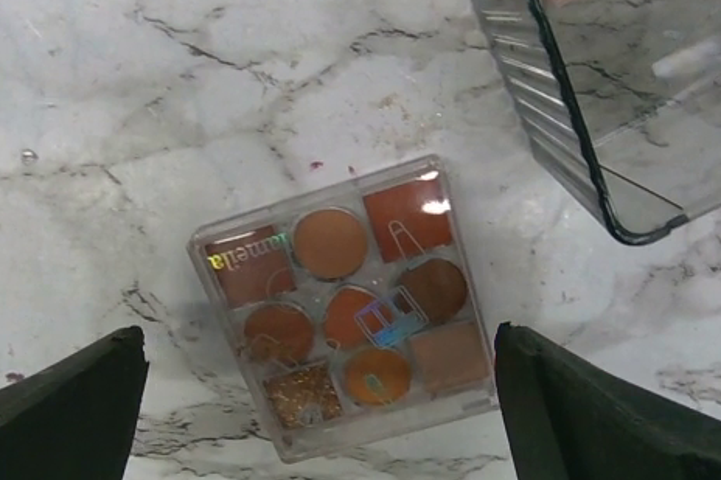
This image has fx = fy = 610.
Please find the distance between the palette at (339, 286) and the gripper's fingertips. -> 0.7 inches.
